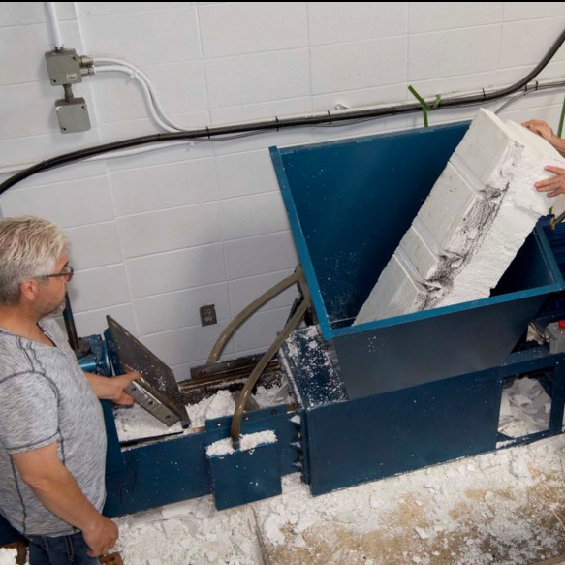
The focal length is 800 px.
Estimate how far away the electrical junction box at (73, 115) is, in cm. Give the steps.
Endpoints: (55, 115), (89, 115)
Actual size ≈ 11.4 cm
Size in pixels = 89 - 55 = 34 px
Distance from the camera = focal length * actual size / size in pixels = 800 * 11.4 / 34 = 268.2 cm
